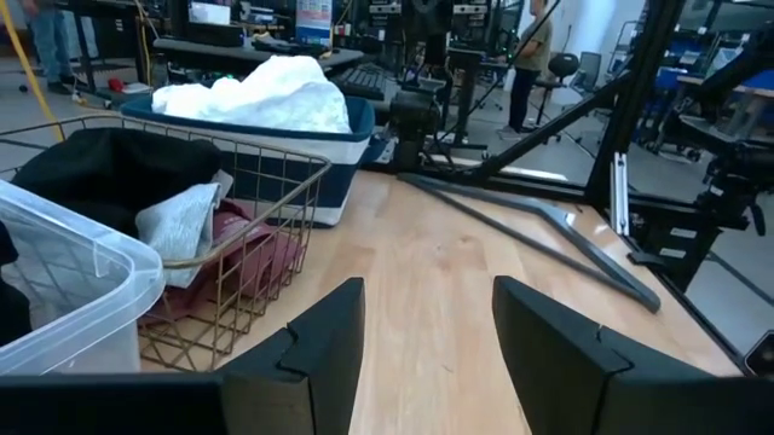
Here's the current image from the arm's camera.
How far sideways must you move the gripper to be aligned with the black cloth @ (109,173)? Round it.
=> 24 cm left
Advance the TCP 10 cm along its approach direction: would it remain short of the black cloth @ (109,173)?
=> yes
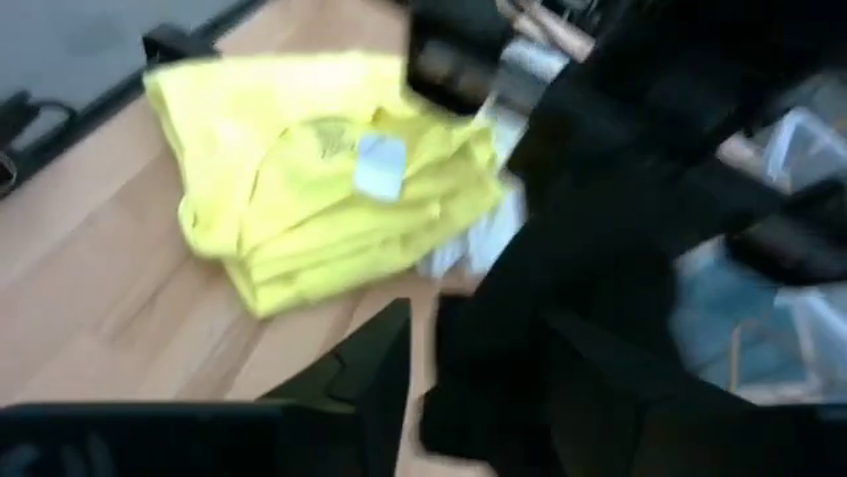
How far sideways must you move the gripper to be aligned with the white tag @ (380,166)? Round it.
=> 4 cm left
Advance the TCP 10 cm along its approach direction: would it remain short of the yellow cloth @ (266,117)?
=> yes
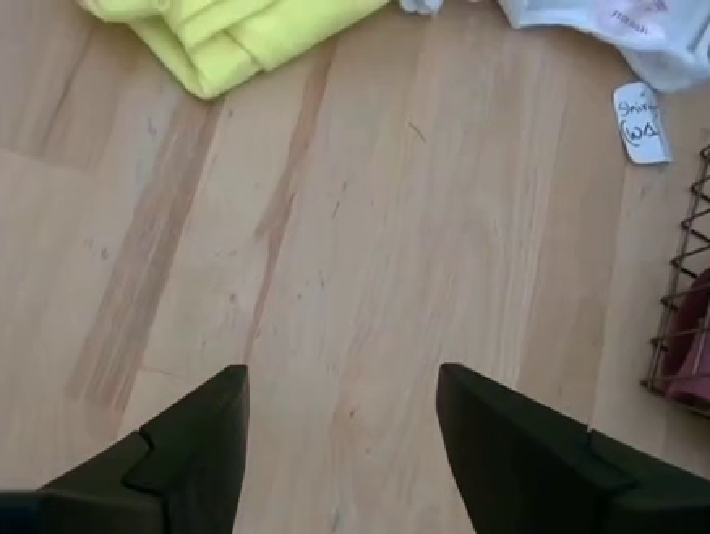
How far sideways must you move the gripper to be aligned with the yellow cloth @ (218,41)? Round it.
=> 5 cm left
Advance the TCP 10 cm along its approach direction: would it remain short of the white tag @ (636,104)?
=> yes
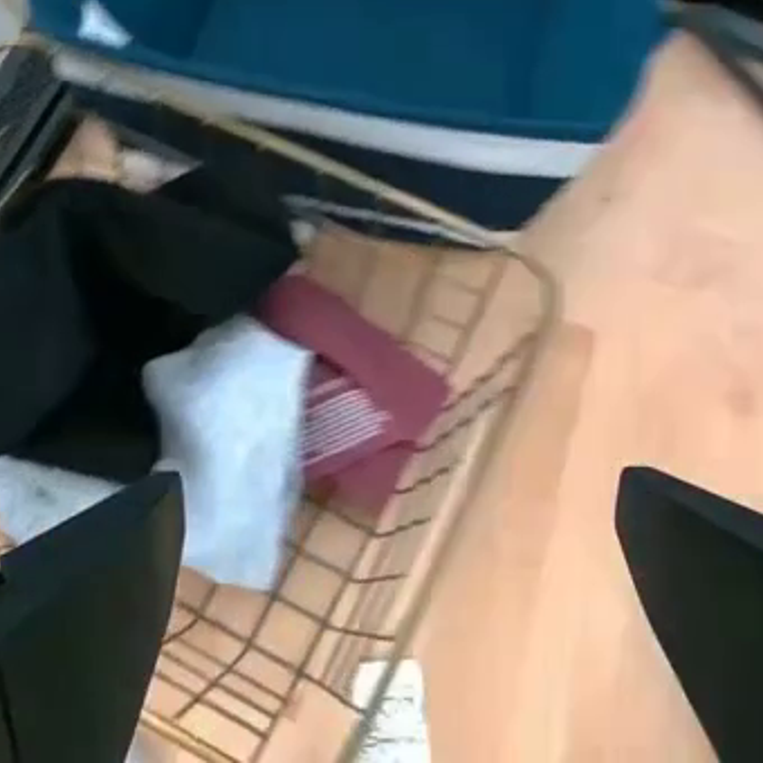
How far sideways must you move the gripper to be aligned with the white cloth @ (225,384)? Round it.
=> 5 cm left
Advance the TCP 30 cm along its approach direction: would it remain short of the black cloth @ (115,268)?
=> no
